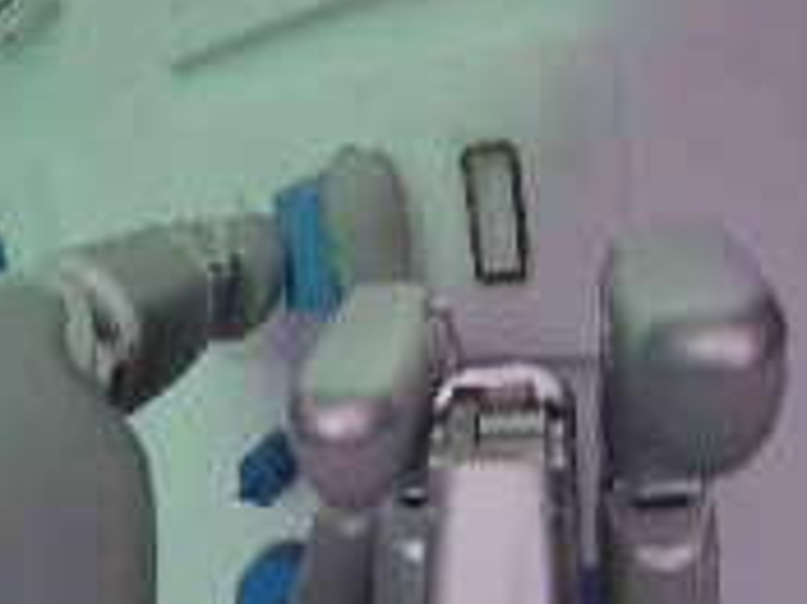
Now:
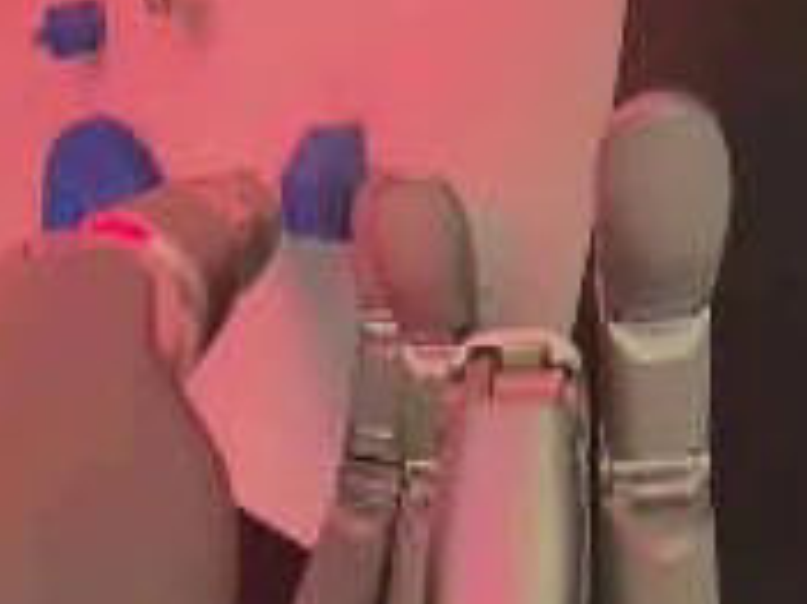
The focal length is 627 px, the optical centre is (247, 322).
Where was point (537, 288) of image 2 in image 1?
out of view
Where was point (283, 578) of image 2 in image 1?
out of view
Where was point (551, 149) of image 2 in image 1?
[796, 557]
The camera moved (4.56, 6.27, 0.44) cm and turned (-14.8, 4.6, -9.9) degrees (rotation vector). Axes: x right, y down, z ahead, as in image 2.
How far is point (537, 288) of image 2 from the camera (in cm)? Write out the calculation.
Match in image 1: out of view, so can't triangulate
Depth: about 13.3 cm
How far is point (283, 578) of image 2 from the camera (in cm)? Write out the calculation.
Match in image 1: out of view, so can't triangulate
Depth: about 23.9 cm
